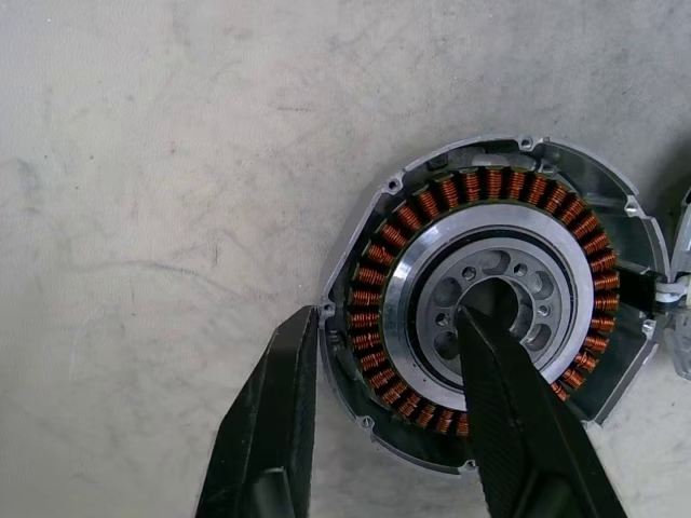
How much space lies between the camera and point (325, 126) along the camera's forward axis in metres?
0.110

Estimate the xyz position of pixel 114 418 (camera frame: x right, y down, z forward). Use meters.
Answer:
(-0.062, 0.044, 0.116)

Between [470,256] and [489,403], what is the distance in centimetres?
3.4

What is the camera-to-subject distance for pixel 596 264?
109 millimetres

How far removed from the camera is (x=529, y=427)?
63 mm

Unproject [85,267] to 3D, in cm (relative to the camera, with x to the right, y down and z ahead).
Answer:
(-6.5, 0.2, 10.7)

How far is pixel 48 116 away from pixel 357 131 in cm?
7.4

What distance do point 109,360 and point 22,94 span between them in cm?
6.8

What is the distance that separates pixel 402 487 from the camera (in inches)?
5.22

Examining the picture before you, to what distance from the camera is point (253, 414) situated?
66mm

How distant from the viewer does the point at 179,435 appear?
4.71 inches

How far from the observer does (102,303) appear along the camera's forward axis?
0.110 meters

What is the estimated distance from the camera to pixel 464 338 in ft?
0.292

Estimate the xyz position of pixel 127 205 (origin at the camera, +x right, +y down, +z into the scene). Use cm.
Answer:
(-5.3, -1.3, 10.6)

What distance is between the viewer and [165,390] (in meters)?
0.116

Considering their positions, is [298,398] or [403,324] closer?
[298,398]

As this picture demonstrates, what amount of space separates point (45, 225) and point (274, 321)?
0.202ft

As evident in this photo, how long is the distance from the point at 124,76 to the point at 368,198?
0.213 feet

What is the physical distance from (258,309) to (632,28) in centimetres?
12.6

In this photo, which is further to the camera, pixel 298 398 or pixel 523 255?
pixel 523 255

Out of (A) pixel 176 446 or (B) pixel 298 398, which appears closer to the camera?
(B) pixel 298 398
